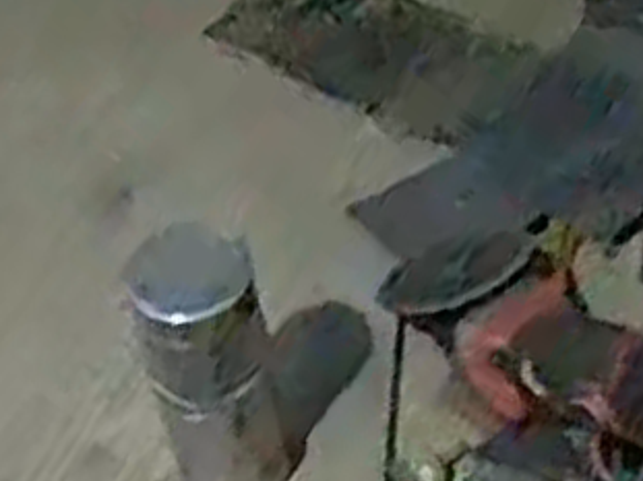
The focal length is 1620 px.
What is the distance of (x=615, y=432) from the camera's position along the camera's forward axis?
2.856 ft

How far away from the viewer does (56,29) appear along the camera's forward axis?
1146mm

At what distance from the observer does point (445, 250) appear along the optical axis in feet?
3.274

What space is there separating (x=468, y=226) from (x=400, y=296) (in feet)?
0.228

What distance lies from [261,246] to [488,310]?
17.3cm

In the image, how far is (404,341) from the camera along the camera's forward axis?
0.972 meters

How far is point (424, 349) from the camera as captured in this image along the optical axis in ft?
3.153

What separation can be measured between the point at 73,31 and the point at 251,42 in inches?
5.03

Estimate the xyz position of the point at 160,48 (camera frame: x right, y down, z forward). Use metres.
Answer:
(-0.108, -0.130, 1.101)

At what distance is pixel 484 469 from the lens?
925mm

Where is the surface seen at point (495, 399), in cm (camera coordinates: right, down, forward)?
(9.9, 9.1, 91.9)

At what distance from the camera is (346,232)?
1026 mm

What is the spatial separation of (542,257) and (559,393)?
117mm

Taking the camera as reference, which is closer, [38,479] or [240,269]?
[240,269]

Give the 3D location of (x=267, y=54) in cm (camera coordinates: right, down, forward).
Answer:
(-3.6, -12.6, 110.2)

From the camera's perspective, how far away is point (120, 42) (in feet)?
3.635

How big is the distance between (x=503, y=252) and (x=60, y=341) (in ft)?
0.892

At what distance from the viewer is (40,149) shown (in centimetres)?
111.4
